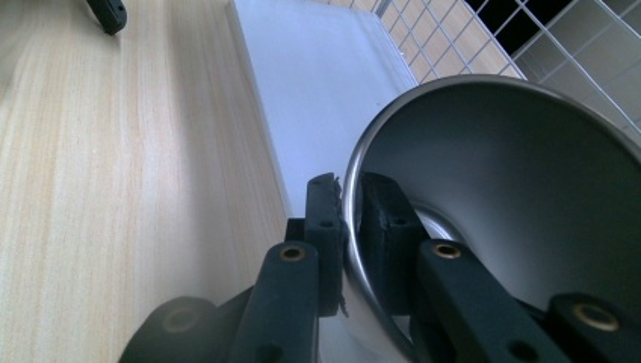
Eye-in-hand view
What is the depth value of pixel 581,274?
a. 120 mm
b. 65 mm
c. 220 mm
a
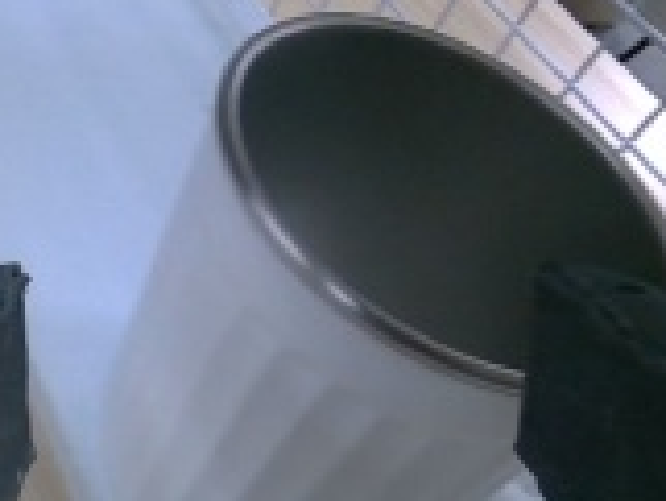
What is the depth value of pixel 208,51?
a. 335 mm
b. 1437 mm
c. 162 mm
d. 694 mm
a
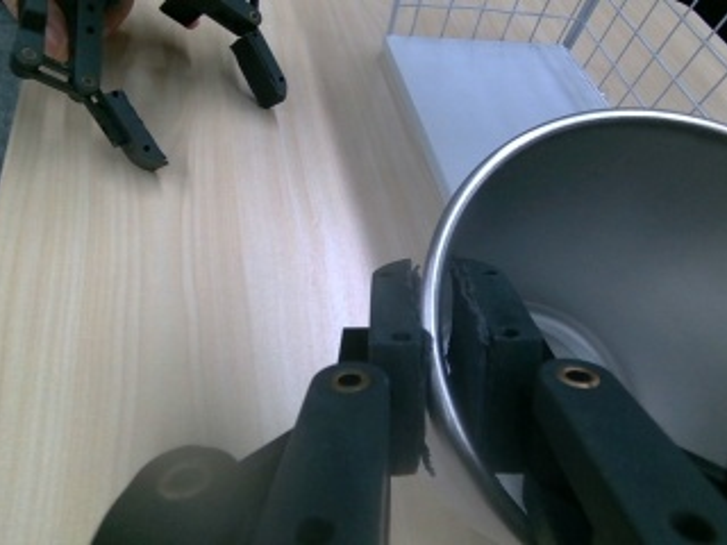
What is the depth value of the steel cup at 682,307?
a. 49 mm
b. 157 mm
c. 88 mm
b
